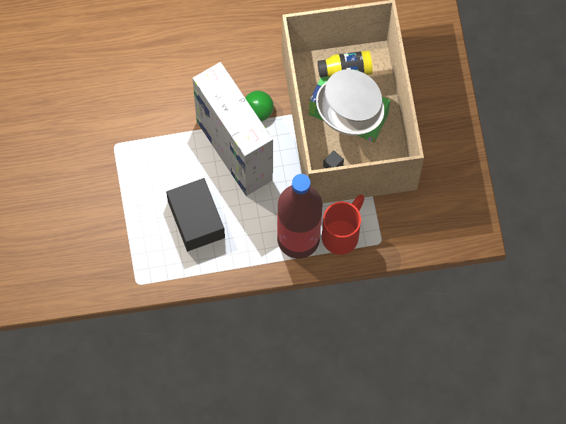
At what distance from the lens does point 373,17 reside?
3.567 metres

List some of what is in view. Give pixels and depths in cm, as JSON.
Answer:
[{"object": "bottle", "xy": [346, 63], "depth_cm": 354.2}]

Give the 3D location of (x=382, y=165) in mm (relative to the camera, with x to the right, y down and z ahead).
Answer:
(171, -80, 3434)

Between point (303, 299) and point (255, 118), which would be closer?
point (255, 118)

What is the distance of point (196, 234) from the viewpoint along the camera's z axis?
3499 millimetres

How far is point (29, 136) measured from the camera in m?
3.616

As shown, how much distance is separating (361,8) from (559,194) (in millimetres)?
945

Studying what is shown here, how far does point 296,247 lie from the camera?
3485mm

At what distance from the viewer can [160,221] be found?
356.6 cm

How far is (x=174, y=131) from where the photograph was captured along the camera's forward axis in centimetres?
362.2

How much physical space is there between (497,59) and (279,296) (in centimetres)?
72.4

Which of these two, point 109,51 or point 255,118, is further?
point 109,51

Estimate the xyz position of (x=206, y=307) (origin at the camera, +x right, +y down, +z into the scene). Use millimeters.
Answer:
(-160, 200, 4202)

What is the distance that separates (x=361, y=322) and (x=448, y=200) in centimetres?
67.3

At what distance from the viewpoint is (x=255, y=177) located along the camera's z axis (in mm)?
3515

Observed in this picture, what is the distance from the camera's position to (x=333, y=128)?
11.433 ft

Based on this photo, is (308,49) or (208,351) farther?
(208,351)

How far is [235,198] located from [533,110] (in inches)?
39.74
